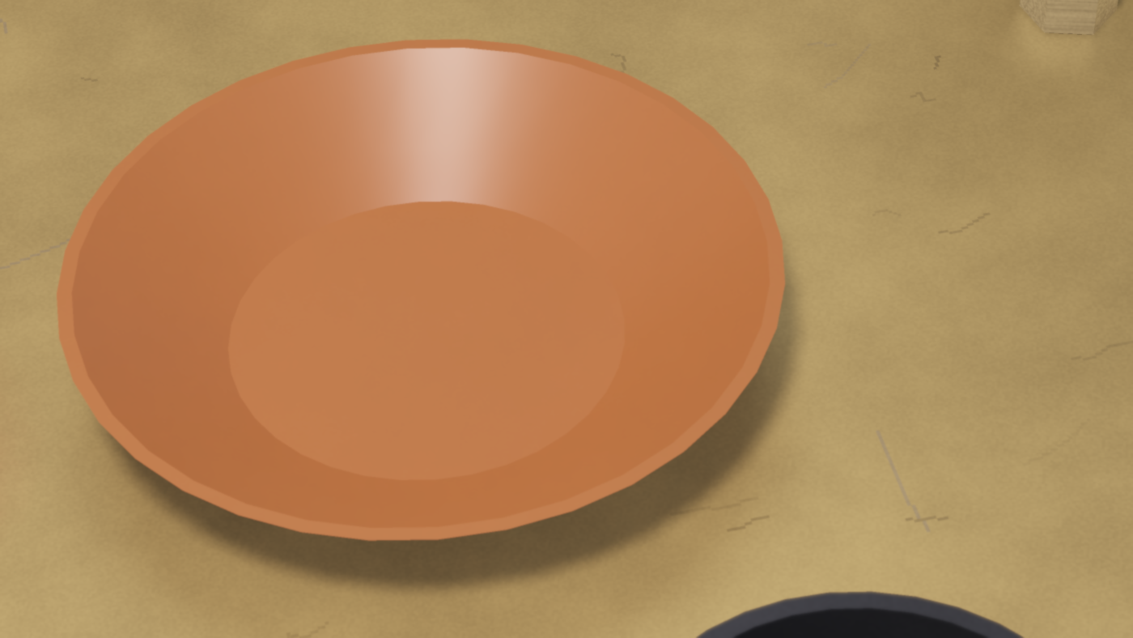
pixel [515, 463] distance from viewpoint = 56 centimetres.
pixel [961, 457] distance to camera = 56 centimetres.
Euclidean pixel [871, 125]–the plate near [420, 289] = 11 centimetres.
